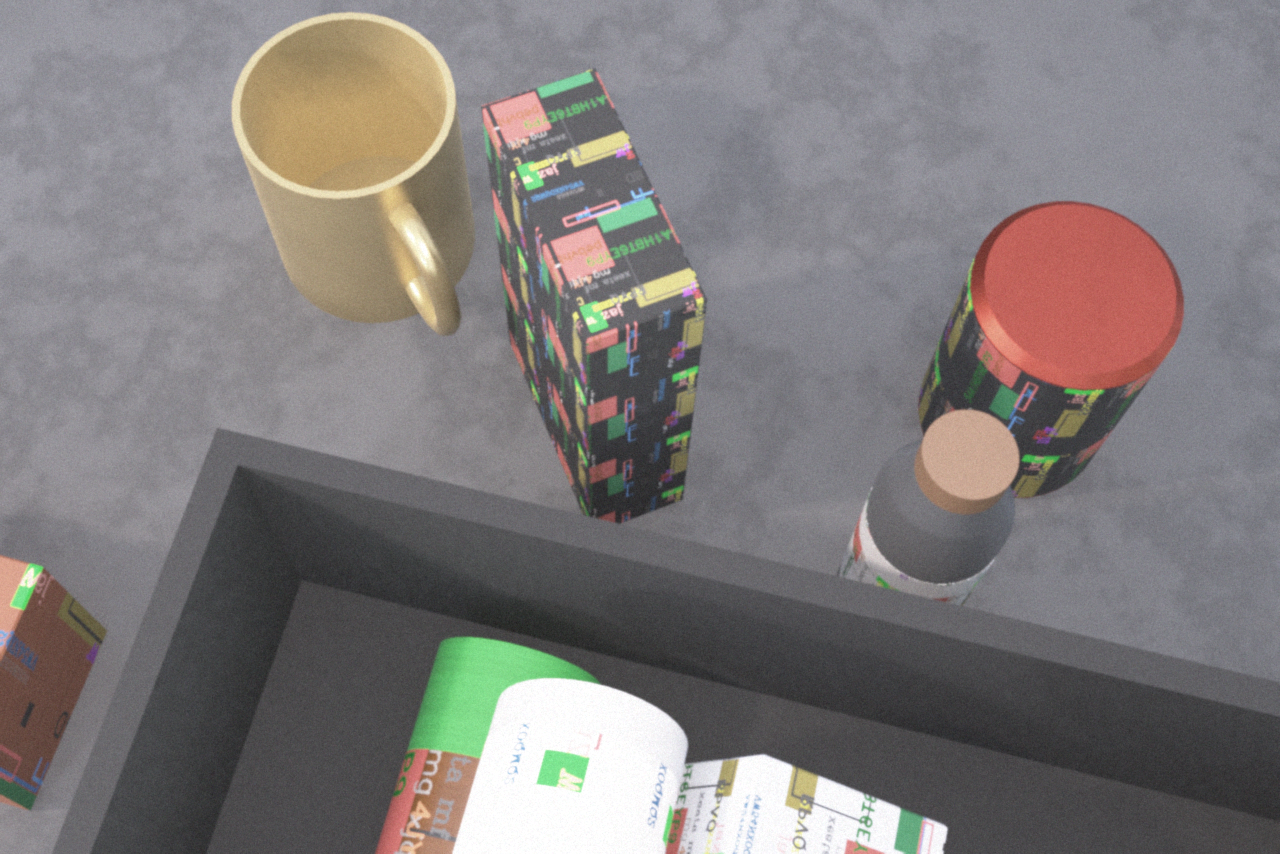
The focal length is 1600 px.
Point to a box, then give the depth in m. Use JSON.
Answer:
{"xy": [595, 295], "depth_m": 0.478}

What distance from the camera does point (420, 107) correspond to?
25.42 inches

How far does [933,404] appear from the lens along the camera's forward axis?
2.034 ft

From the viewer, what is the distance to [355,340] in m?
0.659

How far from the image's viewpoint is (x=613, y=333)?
47.4 cm

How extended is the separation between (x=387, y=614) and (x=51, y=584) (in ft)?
0.405

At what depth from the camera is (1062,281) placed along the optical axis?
21.68 inches

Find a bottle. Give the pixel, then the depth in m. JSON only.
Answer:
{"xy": [938, 510], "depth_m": 0.504}

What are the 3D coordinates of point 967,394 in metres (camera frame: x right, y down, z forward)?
(0.119, -0.012, 0.583)

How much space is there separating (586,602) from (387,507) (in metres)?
0.082

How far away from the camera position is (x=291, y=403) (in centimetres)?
64.7

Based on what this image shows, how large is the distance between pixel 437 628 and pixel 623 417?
130 millimetres

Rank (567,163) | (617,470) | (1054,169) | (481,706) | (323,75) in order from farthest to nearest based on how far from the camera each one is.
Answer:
1. (1054,169)
2. (323,75)
3. (617,470)
4. (481,706)
5. (567,163)

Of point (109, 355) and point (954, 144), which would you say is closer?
point (109, 355)

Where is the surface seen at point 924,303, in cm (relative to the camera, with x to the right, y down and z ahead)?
(11.9, -5.2, 67.1)

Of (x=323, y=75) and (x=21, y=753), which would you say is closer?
(x=21, y=753)

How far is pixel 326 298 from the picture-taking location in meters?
0.650

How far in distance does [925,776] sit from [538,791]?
0.182 metres

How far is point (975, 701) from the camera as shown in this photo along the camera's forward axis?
0.542 m
